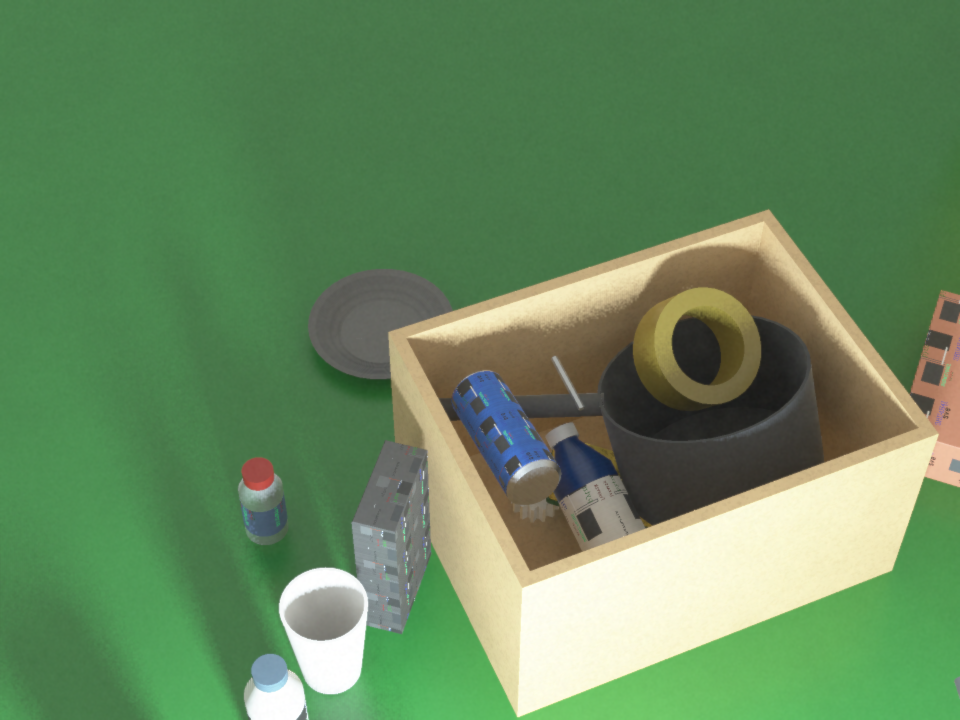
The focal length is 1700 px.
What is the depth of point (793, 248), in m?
1.634
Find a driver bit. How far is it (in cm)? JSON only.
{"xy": [568, 383], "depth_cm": 160.5}
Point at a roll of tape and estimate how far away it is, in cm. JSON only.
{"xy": [728, 334], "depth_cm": 163.1}
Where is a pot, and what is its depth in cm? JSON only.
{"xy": [703, 464], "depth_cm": 152.1}
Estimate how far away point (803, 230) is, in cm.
195.4
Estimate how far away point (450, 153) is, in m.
2.035
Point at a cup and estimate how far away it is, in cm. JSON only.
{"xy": [325, 618], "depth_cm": 157.7}
